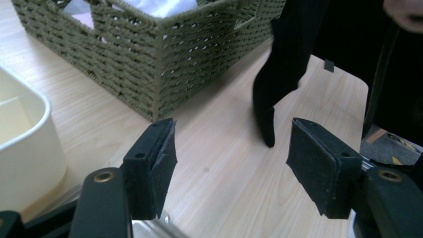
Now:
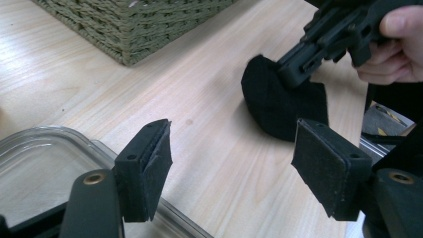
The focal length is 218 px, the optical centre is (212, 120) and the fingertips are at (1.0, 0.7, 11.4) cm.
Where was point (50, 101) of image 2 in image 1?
[100, 156]
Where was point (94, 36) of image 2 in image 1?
[130, 100]
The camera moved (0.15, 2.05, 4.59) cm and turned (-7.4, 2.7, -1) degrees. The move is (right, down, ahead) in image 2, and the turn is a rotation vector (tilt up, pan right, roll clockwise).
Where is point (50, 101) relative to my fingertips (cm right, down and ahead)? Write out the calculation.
In image 1: (100, 156)
Lens distortion: small
Corrected for the turn = (100, 156) rotated by (7.4, -2.7, 1) degrees = (88, 126)
Parallax in x = 88 - 50 = 38 px
Pixels from centre = 88 - 212 = -124 px
Depth = (focal length * move right - pixels from centre * move ahead) / parallax = (218 * 0.15 - (-124) * 4.59) / 38 = (32.7 - (-569.16)) / 38 = 601.86 / 38 = 15.8 cm
Right of the camera ≈ -11.9 cm
Down from the camera ≈ -1.4 cm
Offset = (right, down, depth) - fingertips = (-11.9, -1.4, 15.8) - (1.0, 0.7, 11.4) = (-12.9, -2.1, 4.4) cm
Between the fingers? no
